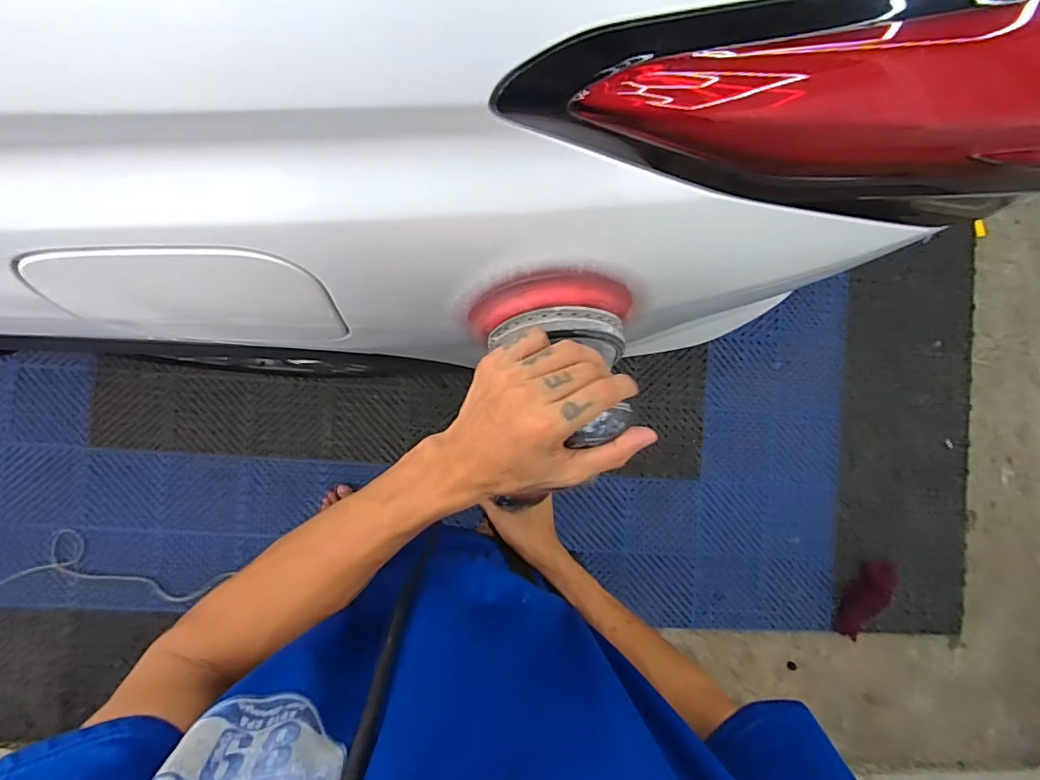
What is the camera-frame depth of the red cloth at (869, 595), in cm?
145.1
